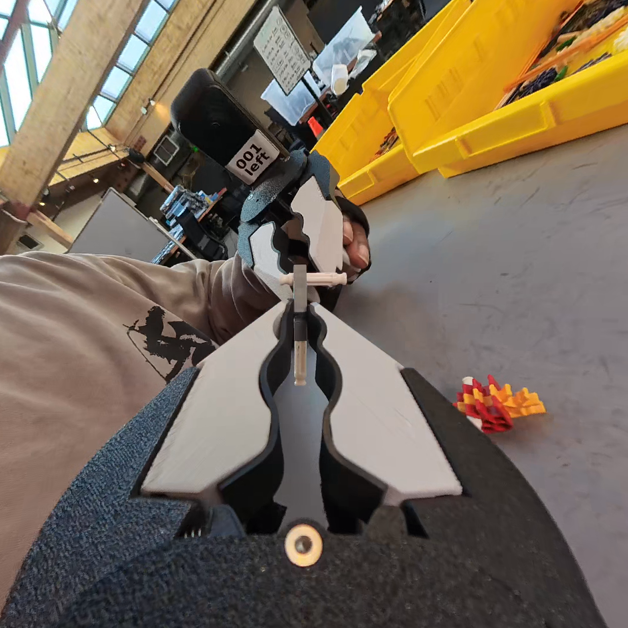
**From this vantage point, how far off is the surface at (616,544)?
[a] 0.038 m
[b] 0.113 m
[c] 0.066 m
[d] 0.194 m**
[b]

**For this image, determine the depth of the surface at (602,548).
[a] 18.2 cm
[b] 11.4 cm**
[b]

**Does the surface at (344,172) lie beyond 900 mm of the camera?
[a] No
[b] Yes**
[a]

